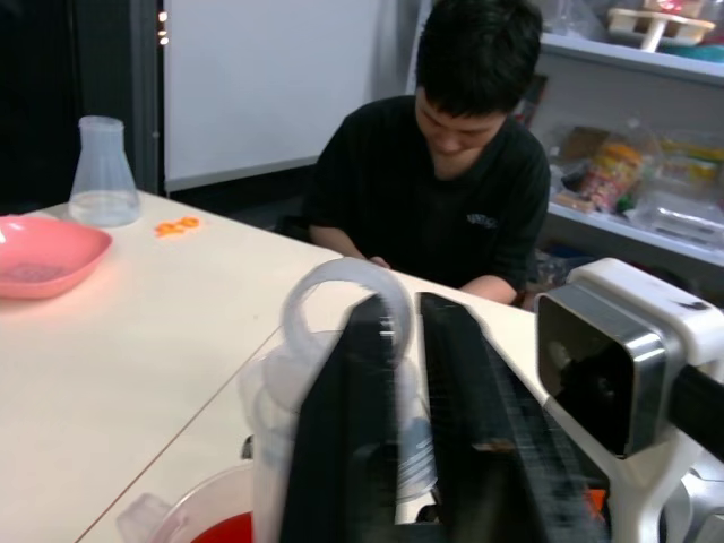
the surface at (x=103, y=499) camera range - 28 cm.
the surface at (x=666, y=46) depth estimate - 124 cm.
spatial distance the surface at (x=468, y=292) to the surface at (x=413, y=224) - 17 cm.
